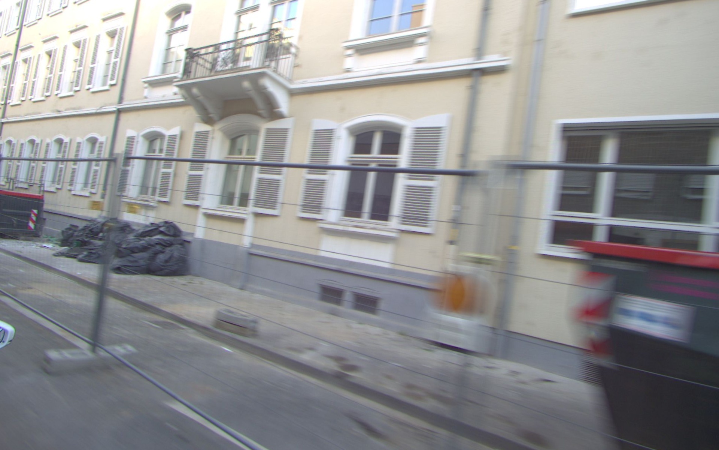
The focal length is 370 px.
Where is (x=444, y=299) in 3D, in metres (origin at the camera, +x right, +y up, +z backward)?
(1.44, -1.06, -6.38)

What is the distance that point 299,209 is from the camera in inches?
328

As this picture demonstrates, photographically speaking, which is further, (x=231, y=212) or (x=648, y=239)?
(x=648, y=239)

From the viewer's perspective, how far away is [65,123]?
1531 cm

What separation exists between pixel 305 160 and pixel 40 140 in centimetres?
1511

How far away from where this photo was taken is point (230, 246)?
9460mm

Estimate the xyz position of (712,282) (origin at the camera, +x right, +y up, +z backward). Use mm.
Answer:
(2014, -259, -2116)

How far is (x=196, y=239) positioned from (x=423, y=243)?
253 inches

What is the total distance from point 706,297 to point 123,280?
966 cm

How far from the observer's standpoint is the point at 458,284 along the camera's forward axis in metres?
6.40

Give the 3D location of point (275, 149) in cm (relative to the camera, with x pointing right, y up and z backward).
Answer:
(-207, 198, -894)

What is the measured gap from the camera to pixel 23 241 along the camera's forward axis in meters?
12.3

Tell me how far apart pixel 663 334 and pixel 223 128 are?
1015 centimetres

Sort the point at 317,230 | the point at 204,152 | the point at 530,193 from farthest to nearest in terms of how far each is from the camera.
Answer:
the point at 204,152, the point at 317,230, the point at 530,193

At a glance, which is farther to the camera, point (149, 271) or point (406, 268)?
point (149, 271)

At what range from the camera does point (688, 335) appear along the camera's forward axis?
2146mm

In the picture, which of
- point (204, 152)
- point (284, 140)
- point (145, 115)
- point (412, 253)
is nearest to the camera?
point (412, 253)

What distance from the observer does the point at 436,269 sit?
6712mm

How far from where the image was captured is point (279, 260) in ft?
27.9

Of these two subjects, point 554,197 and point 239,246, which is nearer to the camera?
point 554,197

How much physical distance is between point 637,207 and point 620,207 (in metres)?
0.40

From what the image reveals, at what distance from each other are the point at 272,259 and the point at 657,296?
745 cm

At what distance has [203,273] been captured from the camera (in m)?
9.85
